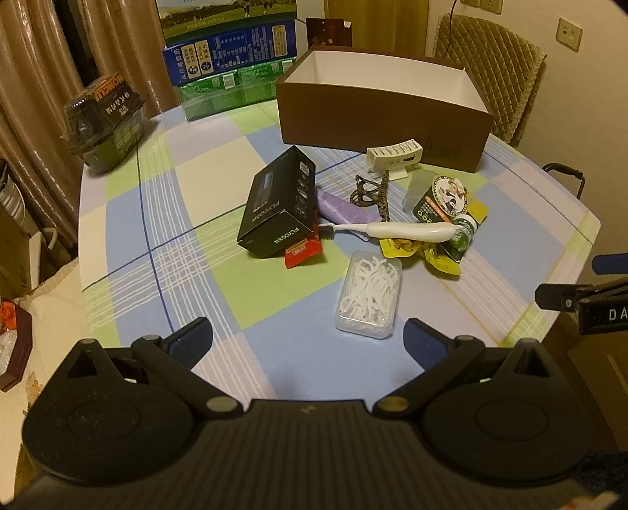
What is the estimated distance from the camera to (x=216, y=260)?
355 millimetres

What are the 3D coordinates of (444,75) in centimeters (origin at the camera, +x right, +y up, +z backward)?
(29.4, 38.2, -50.3)

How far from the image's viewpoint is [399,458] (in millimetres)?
43

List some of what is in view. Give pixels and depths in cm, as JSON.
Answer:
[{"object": "brown box", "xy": [382, 114], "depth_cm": 39.9}, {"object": "floss-pick case", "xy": [369, 300], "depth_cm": 28.4}]

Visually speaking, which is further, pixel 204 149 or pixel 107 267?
pixel 204 149

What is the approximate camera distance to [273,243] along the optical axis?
32.7 cm

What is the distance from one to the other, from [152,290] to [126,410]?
0.324 meters

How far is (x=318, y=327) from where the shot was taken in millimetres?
296

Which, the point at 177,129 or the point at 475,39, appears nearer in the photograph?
the point at 177,129

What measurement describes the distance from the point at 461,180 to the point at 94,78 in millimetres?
1575

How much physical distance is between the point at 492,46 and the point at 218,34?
86.3 cm

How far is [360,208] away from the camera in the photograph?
0.380m

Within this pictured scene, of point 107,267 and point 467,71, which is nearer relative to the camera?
point 107,267

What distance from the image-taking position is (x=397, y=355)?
271mm

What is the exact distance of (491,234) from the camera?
0.351 m

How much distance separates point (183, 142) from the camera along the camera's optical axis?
53.0cm

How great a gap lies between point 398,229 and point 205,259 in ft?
0.786

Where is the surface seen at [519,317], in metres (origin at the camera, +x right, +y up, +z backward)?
(0.249, -0.080, -0.274)
